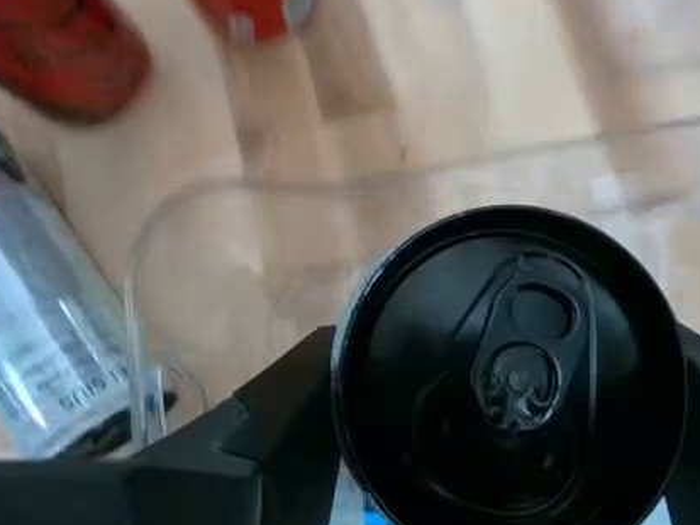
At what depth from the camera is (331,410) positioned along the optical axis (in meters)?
0.086

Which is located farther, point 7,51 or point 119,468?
point 7,51

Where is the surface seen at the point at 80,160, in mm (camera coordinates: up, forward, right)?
(52, 293, -134)

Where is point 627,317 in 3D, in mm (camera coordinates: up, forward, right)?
(-8, 79, 43)

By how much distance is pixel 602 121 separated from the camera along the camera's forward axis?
26.3 cm

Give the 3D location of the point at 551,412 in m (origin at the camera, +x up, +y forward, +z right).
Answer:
(-0.022, 0.076, 0.029)

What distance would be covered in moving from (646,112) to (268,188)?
0.637ft

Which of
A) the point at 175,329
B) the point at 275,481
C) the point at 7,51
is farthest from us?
the point at 175,329

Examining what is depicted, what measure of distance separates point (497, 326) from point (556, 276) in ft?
0.040

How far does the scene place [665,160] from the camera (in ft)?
0.836

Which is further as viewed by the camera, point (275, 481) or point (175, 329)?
point (175, 329)

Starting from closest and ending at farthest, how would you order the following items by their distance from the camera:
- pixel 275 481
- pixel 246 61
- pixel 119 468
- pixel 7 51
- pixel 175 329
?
pixel 119 468 < pixel 275 481 < pixel 7 51 < pixel 175 329 < pixel 246 61

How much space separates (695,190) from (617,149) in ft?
0.140

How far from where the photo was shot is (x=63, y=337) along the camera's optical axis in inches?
8.67

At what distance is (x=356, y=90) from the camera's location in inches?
11.14

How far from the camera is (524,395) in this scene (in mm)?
76

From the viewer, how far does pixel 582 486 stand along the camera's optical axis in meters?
0.076

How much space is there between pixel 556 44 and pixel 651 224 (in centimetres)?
10.6

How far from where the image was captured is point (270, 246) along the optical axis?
0.272 metres

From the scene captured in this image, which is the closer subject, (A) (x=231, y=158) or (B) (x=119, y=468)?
(B) (x=119, y=468)

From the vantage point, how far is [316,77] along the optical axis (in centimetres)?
28.7

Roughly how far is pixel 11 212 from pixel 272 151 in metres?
0.112

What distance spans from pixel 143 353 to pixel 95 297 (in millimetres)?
30
